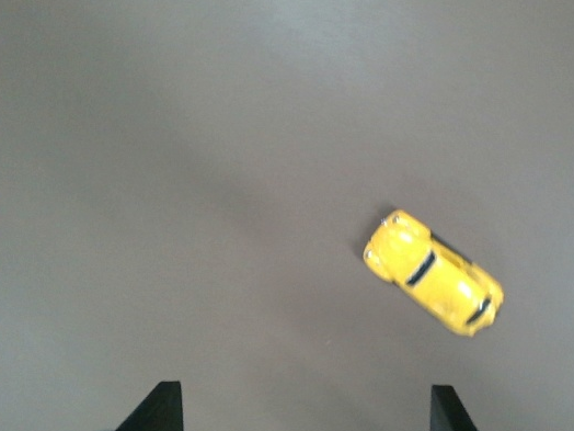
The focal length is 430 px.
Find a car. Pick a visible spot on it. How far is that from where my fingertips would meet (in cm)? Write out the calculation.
Where the fingertips would meet: at (310, 393), depth ≈ 16.4 cm
Car: at (433, 272), depth ≈ 28.1 cm
Ahead = object depth − fingertip depth = 28.1 − 16.4 = 11.7 cm
Right of the fingertips ≈ 7.4 cm
Down from the fingertips ≈ -3.7 cm
Distance = √(ahead² + right² + down²) = √(11.7² + 7.4² + (-3.7)²) = 14.3 cm
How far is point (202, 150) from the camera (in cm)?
31.4
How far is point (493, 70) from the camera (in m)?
0.290
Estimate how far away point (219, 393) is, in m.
0.346
